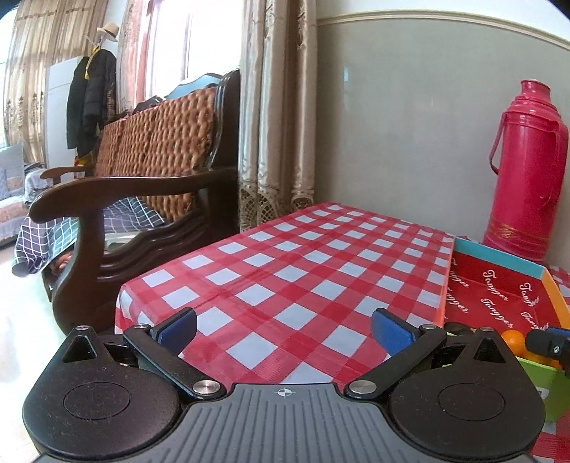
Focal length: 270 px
Operator: Camera-to-pixel (327, 294) range?
A) 144 millimeters
B) 599 millimeters
C) 293 millimeters
Robot: C
Operator: What depth does the camera see pixel (107, 365) at?
A) 97 millimeters
B) 60 millimeters
Robot: B
Operator: Of pixel (182, 37) and pixel (194, 308), which is a longer way from the camera?
A) pixel (182, 37)
B) pixel (194, 308)
Robot: A
Operator: Find the depth of pixel (350, 280).
A) 171 millimeters
B) 324 millimeters
Robot: B
Operator: Calculate the distance from pixel (313, 119) to pixel (94, 294).
A) 688 millimeters
B) 439 millimeters
Robot: A
Operator: Camera-to-pixel (313, 119) range?
A) 622 millimeters
B) 1214 millimeters
Robot: A
Operator: What's the depth to pixel (94, 294)?
A) 289 millimeters
B) 502 millimeters
Robot: B
